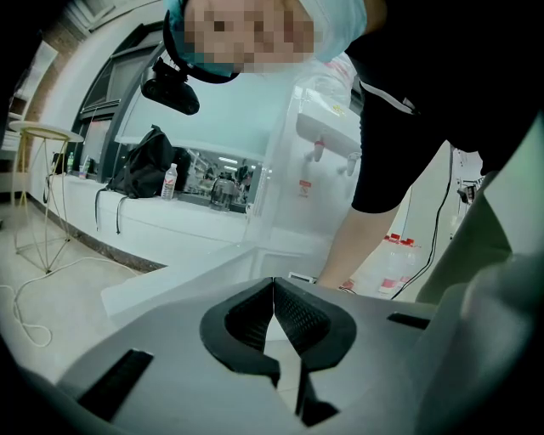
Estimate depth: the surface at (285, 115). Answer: 29.8 centimeters.
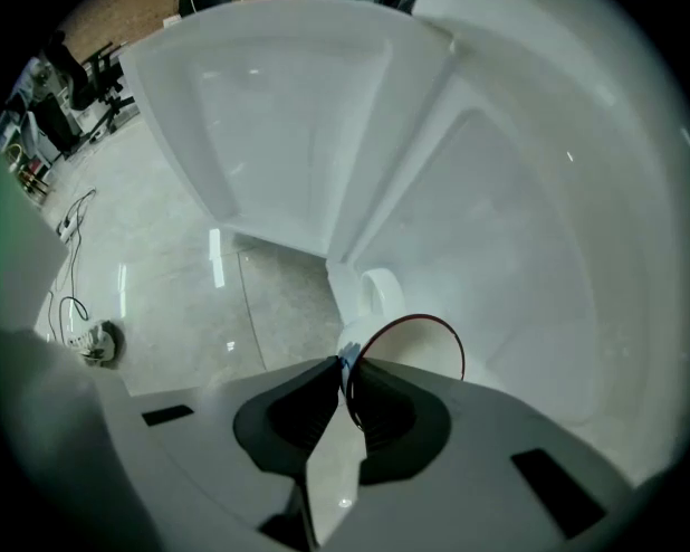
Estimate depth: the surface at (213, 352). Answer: 29.3 centimeters.
